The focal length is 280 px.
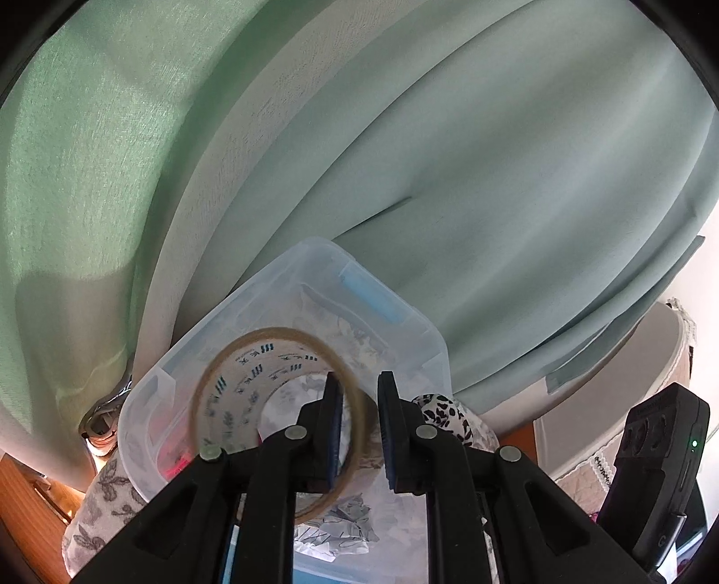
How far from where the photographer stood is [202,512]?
4.3 centimetres

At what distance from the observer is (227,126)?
0.452ft

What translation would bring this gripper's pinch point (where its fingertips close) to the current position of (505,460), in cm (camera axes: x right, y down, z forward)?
(4.1, 0.7, -7.0)

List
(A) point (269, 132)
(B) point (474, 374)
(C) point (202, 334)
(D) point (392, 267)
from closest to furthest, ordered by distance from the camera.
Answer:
(C) point (202, 334)
(A) point (269, 132)
(D) point (392, 267)
(B) point (474, 374)

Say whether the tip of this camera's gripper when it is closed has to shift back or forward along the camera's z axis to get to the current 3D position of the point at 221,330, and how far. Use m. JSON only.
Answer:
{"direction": "forward", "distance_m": 0.022}

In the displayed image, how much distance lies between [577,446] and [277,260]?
62.4 cm

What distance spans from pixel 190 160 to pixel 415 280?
0.346 metres

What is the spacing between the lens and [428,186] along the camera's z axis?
1.135ft

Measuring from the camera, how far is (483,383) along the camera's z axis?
520 millimetres

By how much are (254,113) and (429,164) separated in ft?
0.871

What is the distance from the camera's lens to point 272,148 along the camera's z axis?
0.669 ft

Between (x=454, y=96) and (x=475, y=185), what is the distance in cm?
12.3

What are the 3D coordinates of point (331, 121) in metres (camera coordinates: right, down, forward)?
(-0.024, -0.173, 0.211)

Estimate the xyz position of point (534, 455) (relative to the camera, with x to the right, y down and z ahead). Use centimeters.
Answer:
(39.0, 32.3, 45.4)

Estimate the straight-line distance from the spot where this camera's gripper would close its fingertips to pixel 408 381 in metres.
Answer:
0.203

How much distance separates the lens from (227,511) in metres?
0.052

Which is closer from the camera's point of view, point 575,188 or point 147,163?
point 147,163

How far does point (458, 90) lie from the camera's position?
0.243 m

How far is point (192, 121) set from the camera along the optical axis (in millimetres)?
157

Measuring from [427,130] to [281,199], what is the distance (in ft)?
0.657

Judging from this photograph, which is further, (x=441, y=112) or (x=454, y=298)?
(x=454, y=298)

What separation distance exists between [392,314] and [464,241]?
0.492 ft

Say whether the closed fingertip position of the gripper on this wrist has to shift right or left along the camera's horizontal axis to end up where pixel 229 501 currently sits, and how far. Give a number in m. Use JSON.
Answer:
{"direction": "left", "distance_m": 0.036}

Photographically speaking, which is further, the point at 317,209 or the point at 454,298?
the point at 454,298

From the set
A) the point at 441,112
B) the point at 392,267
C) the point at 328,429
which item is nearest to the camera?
the point at 328,429

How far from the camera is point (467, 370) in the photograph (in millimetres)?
498

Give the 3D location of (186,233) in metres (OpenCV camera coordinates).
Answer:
(-0.132, -0.058, 0.178)
